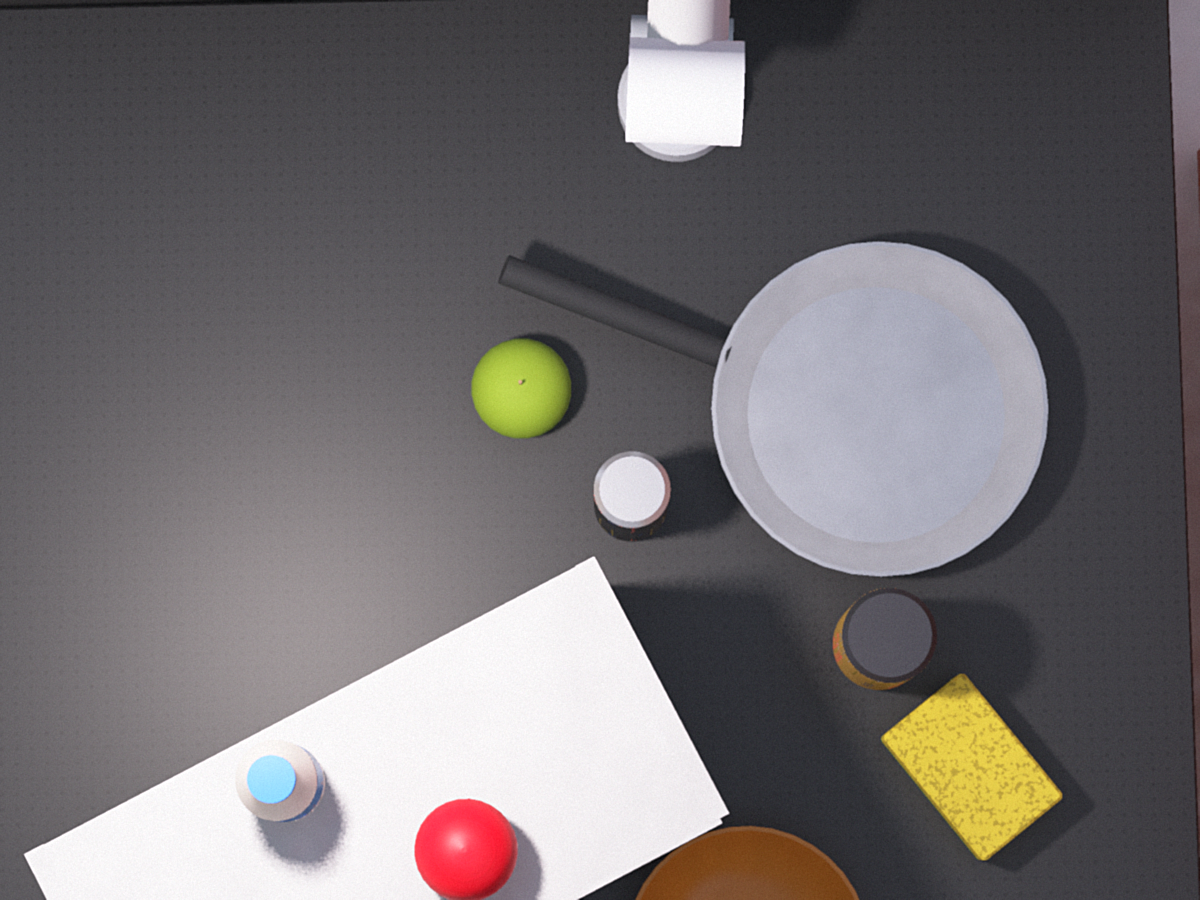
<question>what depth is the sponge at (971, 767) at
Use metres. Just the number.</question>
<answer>2.97</answer>
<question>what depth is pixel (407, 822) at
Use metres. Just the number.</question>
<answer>2.72</answer>
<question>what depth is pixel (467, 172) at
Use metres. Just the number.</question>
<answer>3.05</answer>
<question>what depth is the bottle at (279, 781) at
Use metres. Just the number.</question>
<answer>2.60</answer>
